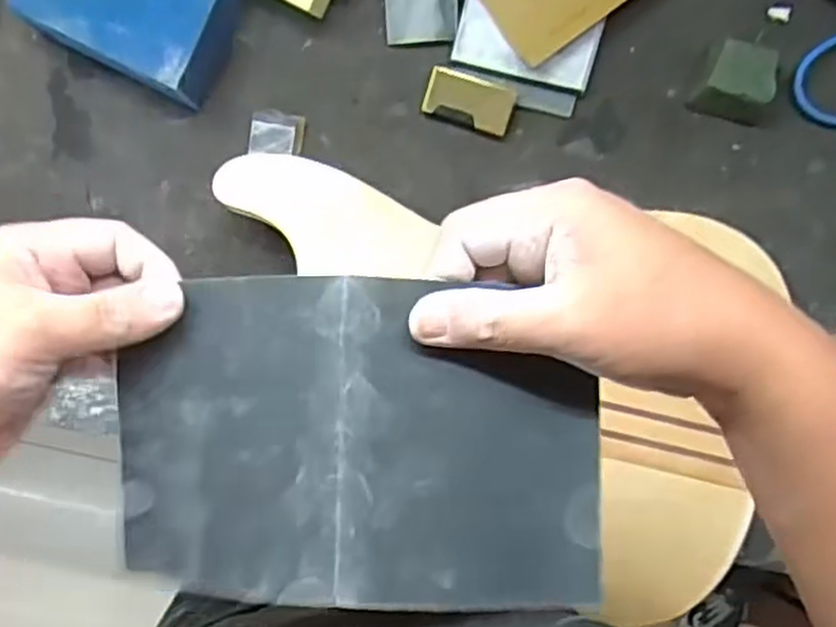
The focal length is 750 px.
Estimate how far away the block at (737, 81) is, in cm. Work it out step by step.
Opposite edges: (696, 80), (773, 100)
Real size: about 5.9 cm
Size in the image = sqrt((773 - 696)^2 + (100 - 80)^2) = 80 px
Distance from the camera = focal length * real size / size in the image = 750 * 5.9 / 80 = 55.3 cm
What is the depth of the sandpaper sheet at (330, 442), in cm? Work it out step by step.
Opposite edges: (118, 436), (599, 436)
Real size: about 21.1 cm
Size in the image = 599 - 118 = 481 px
Distance from the camera = focal length * real size / size in the image = 750 * 21.1 / 481 = 32.9 cm
